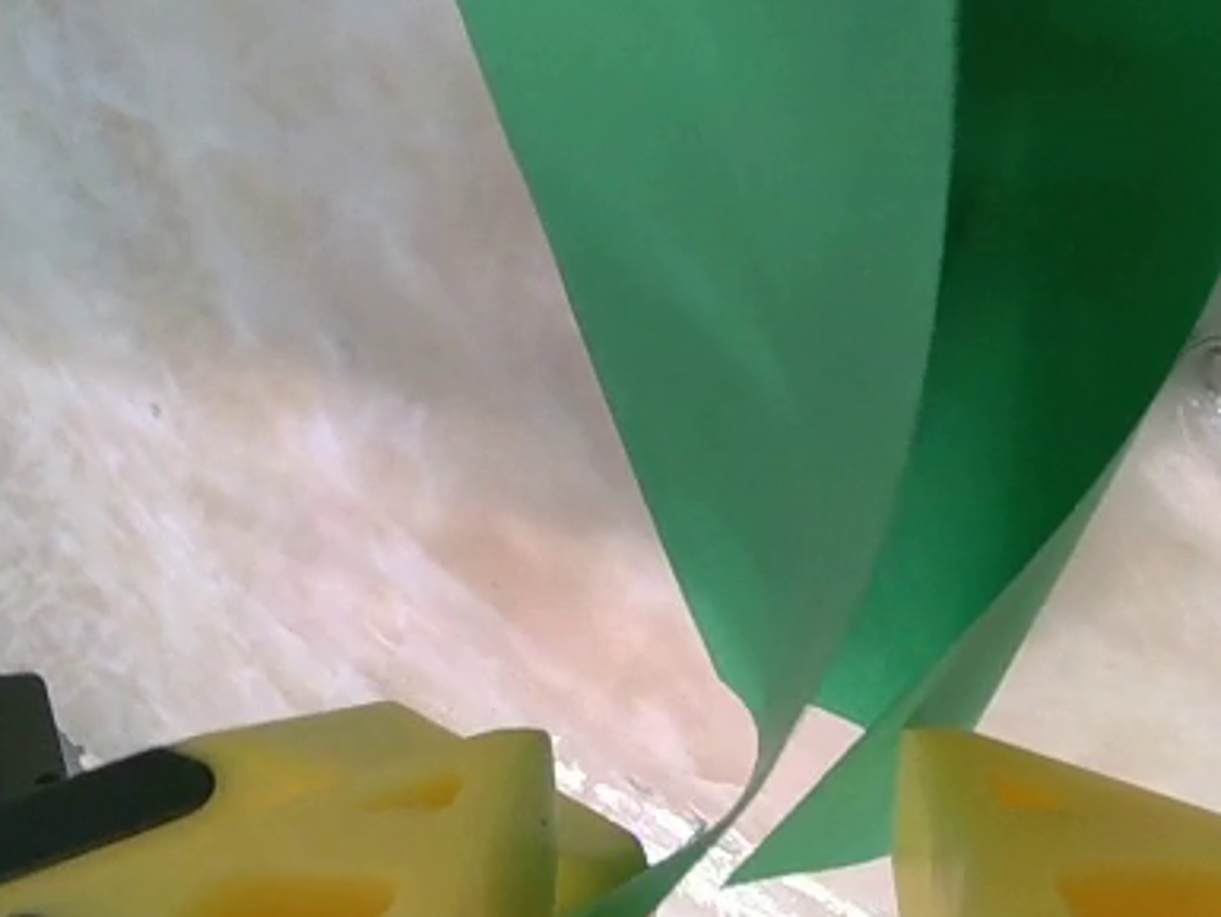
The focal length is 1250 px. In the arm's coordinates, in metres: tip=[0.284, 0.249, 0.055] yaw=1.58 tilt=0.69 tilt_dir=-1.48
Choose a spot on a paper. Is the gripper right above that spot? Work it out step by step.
Paper: pixel (753, 17)
Spot straight below the gripper: (1012, 501)
Error right in the image ≈ -0.032 m
Error up in the image ≈ 0.043 m
Image right, in the arm's axes = (cos(yaw), sin(yaw)) = (cos(1.58), sin(1.58)) = (-0.009, 1.000)
Image up, in the arm's axes = (-sin(yaw), cos(yaw)) = (-1.000, -0.009)
Move = error right * image right + error up * image up = -0.032 * (-0.009, 1.000) + 0.043 * (-1.000, -0.009) = (-0.043, -0.032) m
New position = tip + move = (0.284, 0.249) + (-0.043, -0.032) = (0.241, 0.217) m
Length of the move = sqrt((-0.043)^2 + (-0.032)^2) = 0.054 m
Lined up (within 0.02 m)? 0.054 >= 0.02, so no
